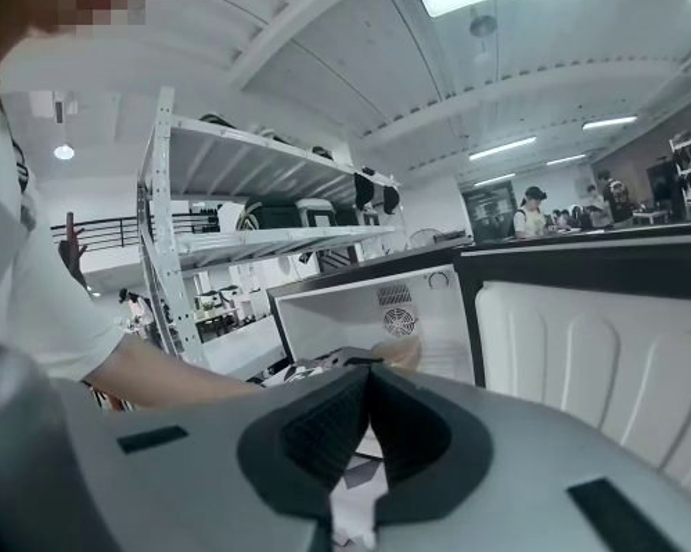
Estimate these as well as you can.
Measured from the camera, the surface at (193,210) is 223.1 in away.
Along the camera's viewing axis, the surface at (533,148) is 118.2 in out.
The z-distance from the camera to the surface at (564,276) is 3.7 in.
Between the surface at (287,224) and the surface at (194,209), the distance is 261.9 in.
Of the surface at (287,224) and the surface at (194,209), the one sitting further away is the surface at (194,209).
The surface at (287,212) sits 42.6 in from the camera.
